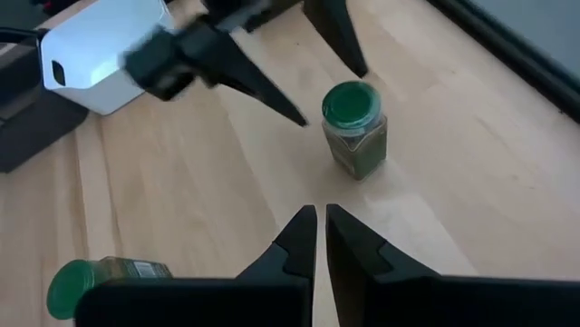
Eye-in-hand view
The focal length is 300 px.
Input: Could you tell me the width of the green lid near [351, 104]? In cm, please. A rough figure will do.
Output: 4 cm
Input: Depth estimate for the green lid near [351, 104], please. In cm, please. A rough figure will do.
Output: 22 cm.
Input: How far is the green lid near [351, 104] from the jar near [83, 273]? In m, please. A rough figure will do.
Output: Looks like 0.25 m.
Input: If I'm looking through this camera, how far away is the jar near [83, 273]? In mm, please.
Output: It's 230 mm away.
